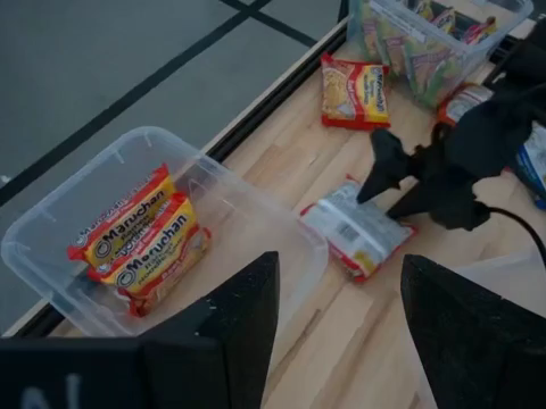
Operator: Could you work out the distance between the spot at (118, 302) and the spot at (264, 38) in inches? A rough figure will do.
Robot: 74 inches
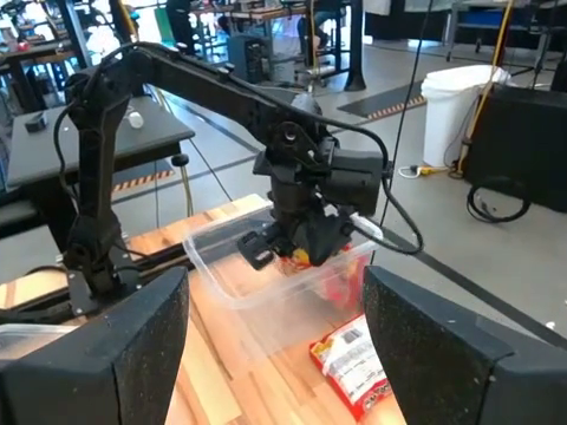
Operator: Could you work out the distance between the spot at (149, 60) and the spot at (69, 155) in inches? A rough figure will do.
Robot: 23 inches
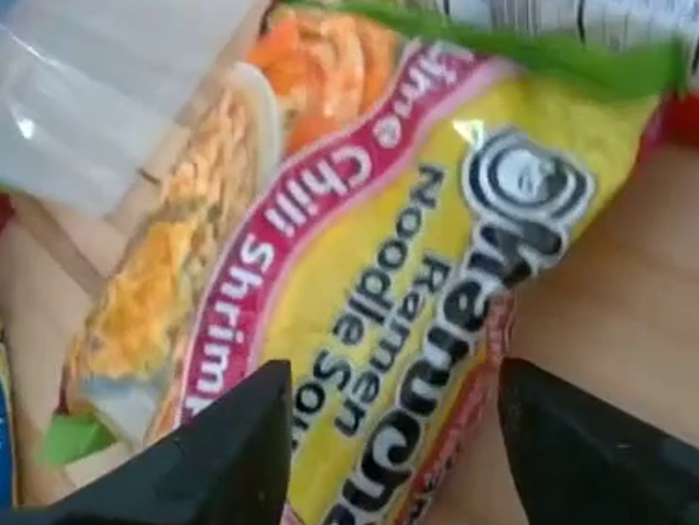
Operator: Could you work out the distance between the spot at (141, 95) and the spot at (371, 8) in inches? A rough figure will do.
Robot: 4 inches
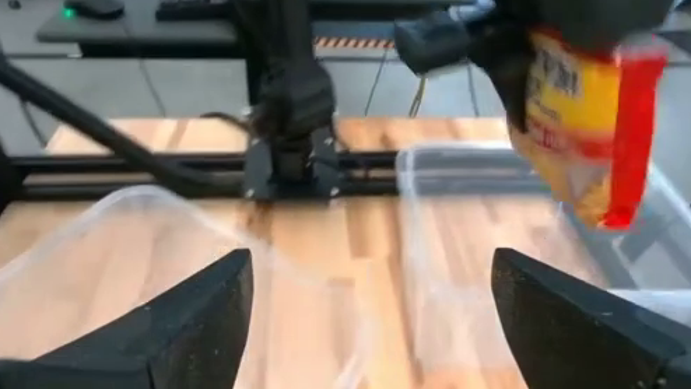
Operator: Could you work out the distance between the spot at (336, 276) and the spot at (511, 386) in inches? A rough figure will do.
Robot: 8 inches
